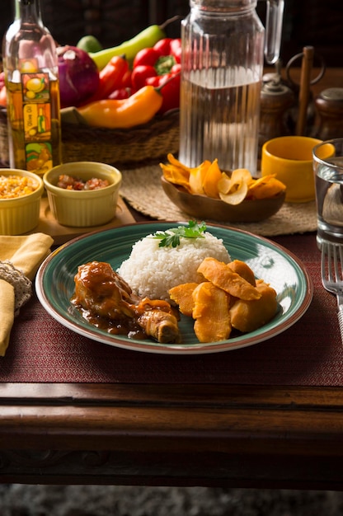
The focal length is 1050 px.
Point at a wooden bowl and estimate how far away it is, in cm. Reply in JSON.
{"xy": [220, 206], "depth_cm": 122.1}
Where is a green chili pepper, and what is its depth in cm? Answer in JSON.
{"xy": [133, 44], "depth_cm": 157.9}
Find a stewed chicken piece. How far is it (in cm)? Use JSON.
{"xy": [122, 302], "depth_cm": 101.0}
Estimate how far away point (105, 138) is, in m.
1.355
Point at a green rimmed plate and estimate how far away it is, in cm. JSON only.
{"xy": [119, 251], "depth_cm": 114.2}
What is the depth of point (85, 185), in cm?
124.3
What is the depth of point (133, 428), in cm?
92.5
